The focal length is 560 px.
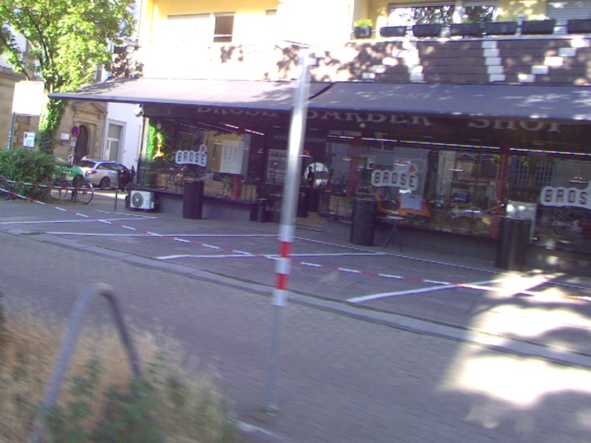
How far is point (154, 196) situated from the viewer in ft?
52.9

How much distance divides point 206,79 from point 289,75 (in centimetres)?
215

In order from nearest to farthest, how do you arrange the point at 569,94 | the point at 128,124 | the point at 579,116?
the point at 579,116 → the point at 569,94 → the point at 128,124

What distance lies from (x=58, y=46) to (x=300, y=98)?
7.53m

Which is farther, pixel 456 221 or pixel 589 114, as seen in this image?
pixel 456 221

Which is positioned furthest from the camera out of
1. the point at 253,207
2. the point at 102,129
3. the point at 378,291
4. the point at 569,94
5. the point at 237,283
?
the point at 102,129

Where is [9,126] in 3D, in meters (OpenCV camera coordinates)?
(-13.74, -4.36, 24.99)

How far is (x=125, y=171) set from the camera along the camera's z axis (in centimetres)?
2798

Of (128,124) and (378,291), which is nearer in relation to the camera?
(378,291)

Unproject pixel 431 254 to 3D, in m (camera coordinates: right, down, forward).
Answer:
(2.89, 0.68, 12.79)

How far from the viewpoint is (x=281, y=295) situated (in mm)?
7065

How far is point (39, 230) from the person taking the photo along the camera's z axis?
9362mm

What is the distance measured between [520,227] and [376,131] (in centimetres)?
356

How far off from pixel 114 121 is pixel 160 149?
17.4 m

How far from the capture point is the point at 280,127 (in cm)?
1479

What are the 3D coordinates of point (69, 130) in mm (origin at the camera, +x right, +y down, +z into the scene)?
(-12298, -4734, 28827)

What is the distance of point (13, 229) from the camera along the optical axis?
30.1ft

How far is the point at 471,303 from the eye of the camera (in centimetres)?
808

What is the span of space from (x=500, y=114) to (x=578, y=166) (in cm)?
972

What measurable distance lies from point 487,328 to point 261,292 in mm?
2605

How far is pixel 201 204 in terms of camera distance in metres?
14.7

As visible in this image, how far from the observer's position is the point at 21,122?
2560cm

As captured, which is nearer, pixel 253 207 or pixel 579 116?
pixel 579 116
